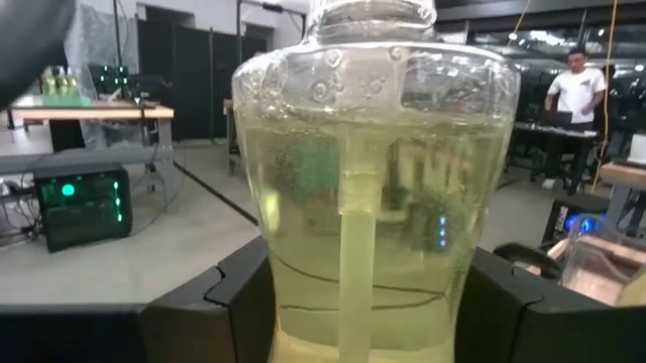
The depth of point (406, 245) is 0.07 m.
Of point (177, 204) and point (21, 166), the camera is farther from point (177, 204).
Relative to the camera, point (32, 105) sits at a depth of 2.04 m.
Point (59, 100) has a depth from the camera of 2.18 m.
In camera coordinates, point (115, 245) has a depth of 2.19 m.
The distance from the camera to point (76, 171) comes out to 2.09 m.
